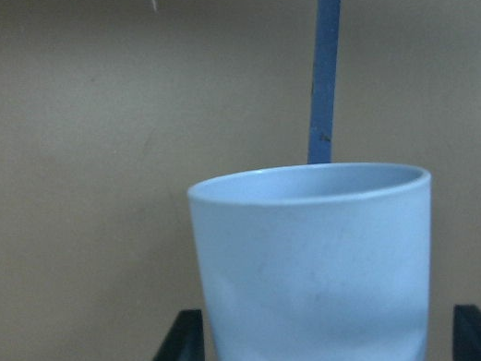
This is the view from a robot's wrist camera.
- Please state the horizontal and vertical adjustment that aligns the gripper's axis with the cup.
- left: 0.006 m; up: 0.037 m
